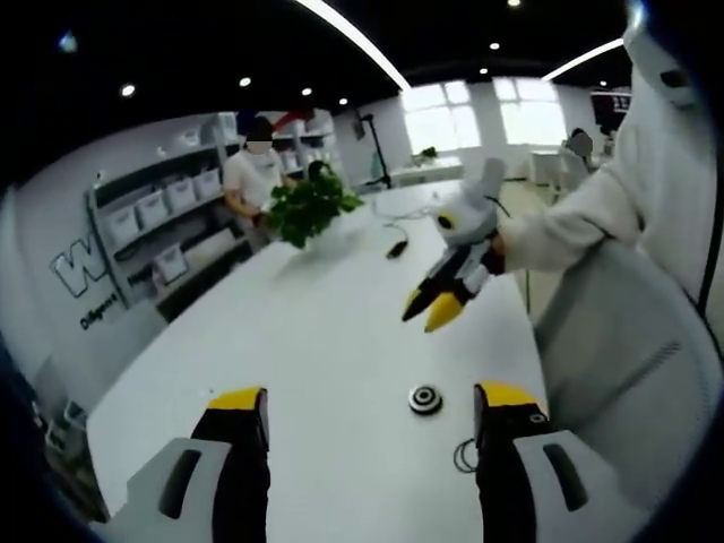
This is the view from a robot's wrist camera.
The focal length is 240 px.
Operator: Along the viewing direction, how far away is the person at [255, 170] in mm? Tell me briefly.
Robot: Looks like 1361 mm.
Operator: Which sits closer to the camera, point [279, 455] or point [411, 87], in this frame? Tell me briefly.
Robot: Point [279, 455] is closest.
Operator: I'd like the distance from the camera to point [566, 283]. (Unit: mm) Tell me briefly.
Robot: About 271 mm from the camera.
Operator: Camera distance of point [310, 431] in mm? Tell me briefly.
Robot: 283 mm or so.
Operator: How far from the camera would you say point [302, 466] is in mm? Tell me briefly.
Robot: About 233 mm.
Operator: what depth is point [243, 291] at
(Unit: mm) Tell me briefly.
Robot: Roughly 805 mm from the viewpoint.
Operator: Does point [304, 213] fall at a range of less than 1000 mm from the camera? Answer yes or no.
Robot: Yes.
